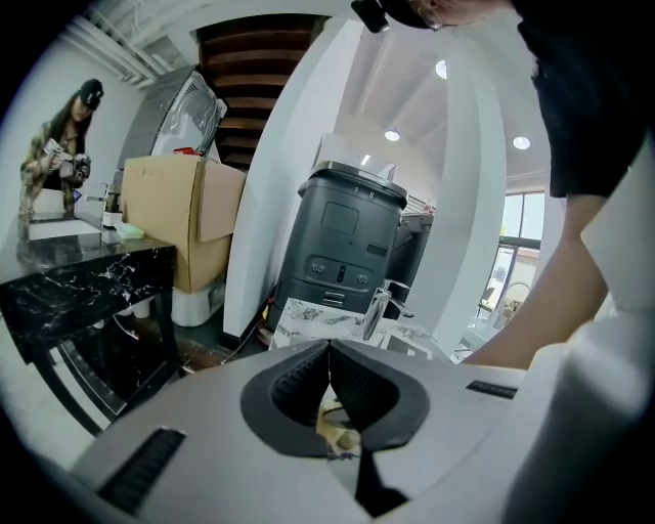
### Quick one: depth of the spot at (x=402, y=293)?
93.2 centimeters.

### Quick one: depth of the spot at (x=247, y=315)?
73.6 centimeters.

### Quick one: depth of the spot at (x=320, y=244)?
70.4 centimeters.

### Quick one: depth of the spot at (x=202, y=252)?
45.8 centimeters.

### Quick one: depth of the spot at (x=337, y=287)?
74.4 centimeters.

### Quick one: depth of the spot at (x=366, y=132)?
388.8 centimeters.

